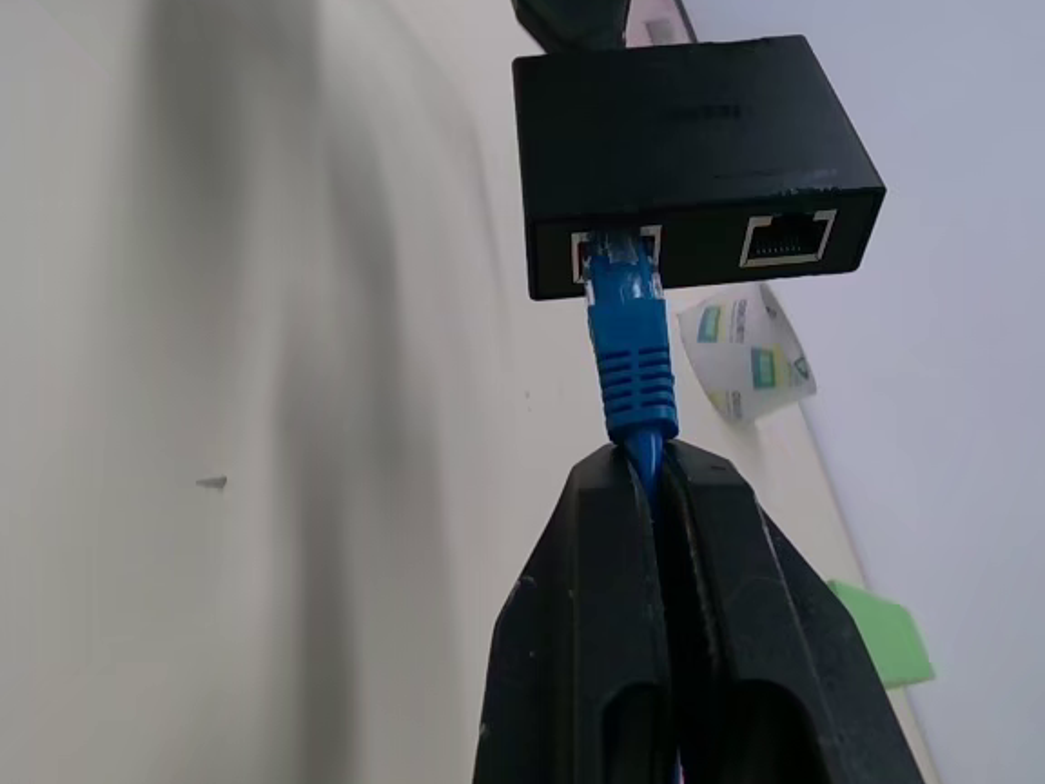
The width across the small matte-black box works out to 5.7 centimeters.
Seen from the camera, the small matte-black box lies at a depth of 11.9 centimeters.
